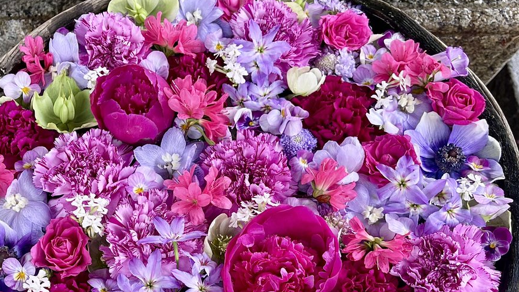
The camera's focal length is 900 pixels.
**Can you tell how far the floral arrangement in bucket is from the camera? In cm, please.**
Roughly 60.7 cm

